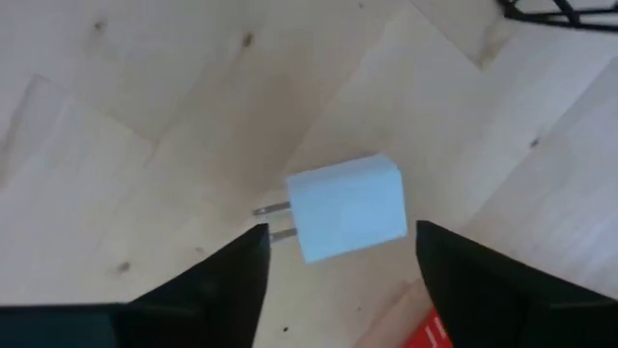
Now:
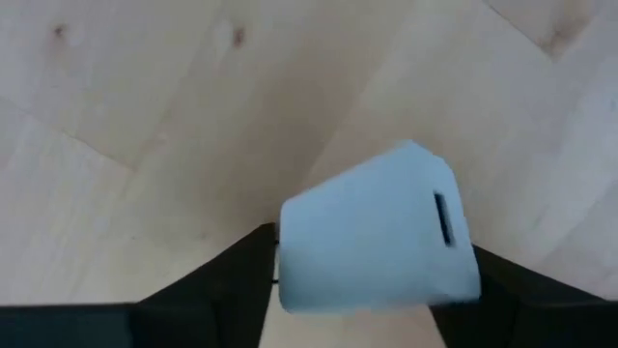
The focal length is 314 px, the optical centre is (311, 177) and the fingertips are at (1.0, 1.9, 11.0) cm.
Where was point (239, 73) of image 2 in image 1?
[246, 70]
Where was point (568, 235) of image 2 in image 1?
[483, 205]
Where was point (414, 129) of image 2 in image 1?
[375, 120]
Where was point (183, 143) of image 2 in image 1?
[197, 125]
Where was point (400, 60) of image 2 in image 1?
[370, 66]
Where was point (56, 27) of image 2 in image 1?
[95, 23]
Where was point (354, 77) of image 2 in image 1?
[334, 79]
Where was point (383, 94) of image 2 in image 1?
[354, 92]
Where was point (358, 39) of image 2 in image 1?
[340, 48]
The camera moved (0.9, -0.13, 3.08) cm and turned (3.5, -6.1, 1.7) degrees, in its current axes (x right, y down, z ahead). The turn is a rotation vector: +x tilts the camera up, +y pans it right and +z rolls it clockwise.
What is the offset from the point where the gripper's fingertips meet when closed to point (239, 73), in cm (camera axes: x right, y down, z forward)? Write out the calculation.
Same point in image 1: (246, 70)
Lens distortion: small
With the camera's turn undone = (246, 70) rotated by (-3.5, 6.1, -1.7) degrees = (278, 94)
Shift in x = 278 − 239 = 39 px
Pixels from centre = 278 − 311 = -33 px
Depth = (focal length × move right − pixels from centre × move ahead) ÷ shift = (314 × 0.9 − (-33) × 3.08) ÷ 39 = (282.6 − (-101.64)) ÷ 39 = 384.24 ÷ 39 = 9.9 cm
Right of the camera = (x − centre x) × depth ÷ focal length = (239 − 311) × 9.9 ÷ 314 = -2.3 cm
Down from the camera = (y − centre y) × depth ÷ focal length = (73 − 177) × 9.9 ÷ 314 = -3.3 cm
From the fingertips = (right, down, depth) − fingertips = (-2.3, -3.3, 9.9) − (1.0, 1.9, 11.0) = (-3.3, -5.2, -1.1) cm
Between the fingers? no
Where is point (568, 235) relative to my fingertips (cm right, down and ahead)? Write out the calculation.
Same point in image 1: (483, 205)
Lens distortion: small
With the camera's turn undone = (483, 205) rotated by (-3.5, 6.1, -1.7) degrees = (532, 221)
Shift in x = 532 − 568 = -36 px
Pixels from centre = 532 − 311 = 221 px
Depth = (focal length × move right − pixels from centre × move ahead) ÷ shift = (314 × 0.9 − 221 × 3.08) ÷ (-36) = (282.6 − 680.68) ÷ (-36) = -398.08 ÷ (-36) = 11.1 cm
Right of the camera = (x − centre x) × depth ÷ focal length = (568 − 311) × 11.1 ÷ 314 = 9.1 cm
Down from the camera = (y − centre y) × depth ÷ focal length = (235 − 177) × 11.1 ÷ 314 = 2.1 cm
From the fingertips = (right, down, depth) − fingertips = (9.1, 2.1, 11.1) − (1.0, 1.9, 11.0) = (8.1, 0.2, 0.1) cm
Between the fingers? no
